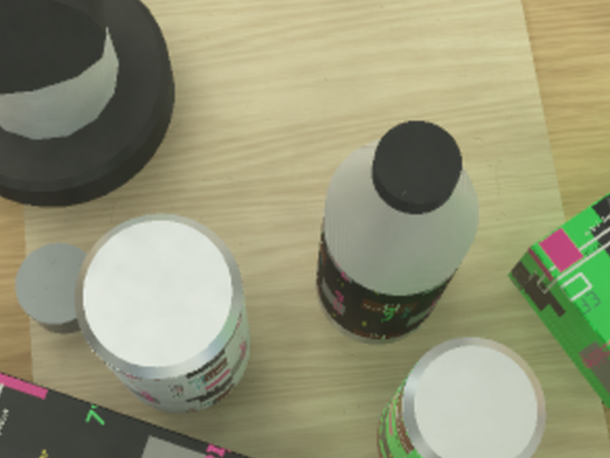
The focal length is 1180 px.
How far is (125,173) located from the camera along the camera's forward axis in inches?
22.97

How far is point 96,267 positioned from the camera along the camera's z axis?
1.514 ft

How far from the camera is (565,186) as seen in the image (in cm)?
60.4

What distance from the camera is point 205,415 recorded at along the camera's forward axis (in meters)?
0.568

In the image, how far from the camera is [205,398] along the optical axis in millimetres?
535
